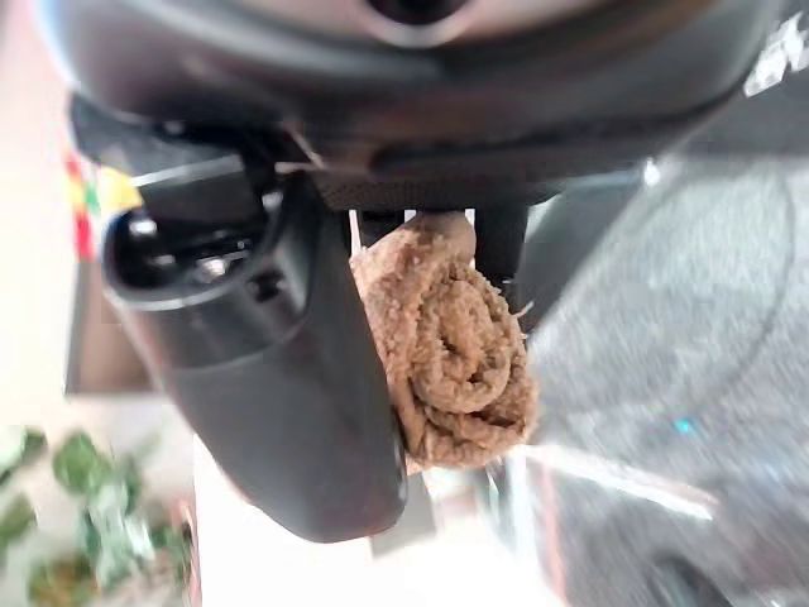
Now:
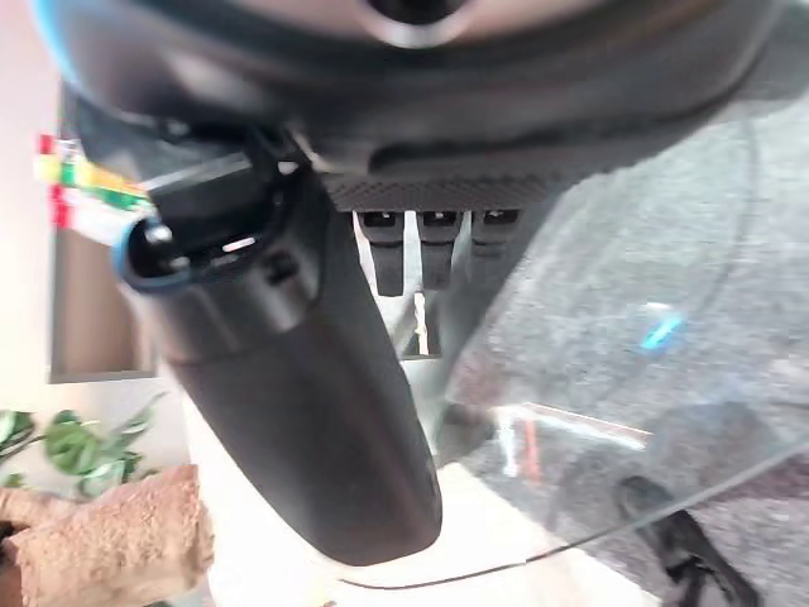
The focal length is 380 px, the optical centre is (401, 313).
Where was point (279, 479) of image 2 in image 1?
on the gripper
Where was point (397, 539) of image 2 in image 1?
on the gripper
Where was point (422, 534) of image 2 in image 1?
on the gripper
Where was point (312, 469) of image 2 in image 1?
on the gripper
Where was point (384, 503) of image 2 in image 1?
on the gripper
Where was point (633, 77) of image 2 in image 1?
on the gripper
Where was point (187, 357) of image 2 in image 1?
on the gripper
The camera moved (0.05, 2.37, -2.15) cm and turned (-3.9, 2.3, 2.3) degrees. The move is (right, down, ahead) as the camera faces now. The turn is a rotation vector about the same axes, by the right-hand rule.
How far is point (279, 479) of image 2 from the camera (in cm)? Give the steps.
In image 1: it moves with the camera, so can't triangulate
Depth: about 8.4 cm
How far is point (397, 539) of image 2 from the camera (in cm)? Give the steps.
In image 1: it moves with the camera, so can't triangulate
Depth: about 11.0 cm
